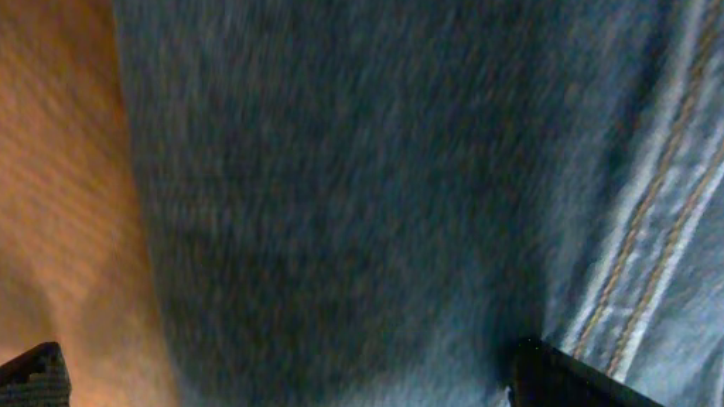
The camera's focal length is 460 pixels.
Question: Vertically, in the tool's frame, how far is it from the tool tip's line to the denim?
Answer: 4.3 cm up

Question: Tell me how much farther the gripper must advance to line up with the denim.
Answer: 2.5 cm

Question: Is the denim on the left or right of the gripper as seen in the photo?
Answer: right

